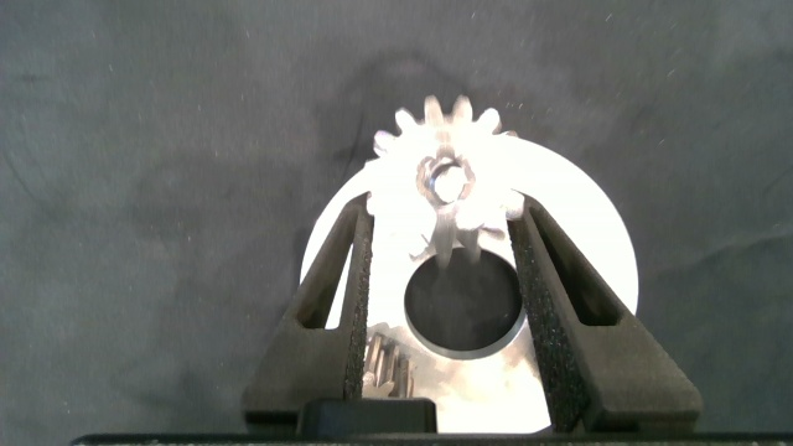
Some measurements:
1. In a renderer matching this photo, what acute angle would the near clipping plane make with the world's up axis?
77 degrees.
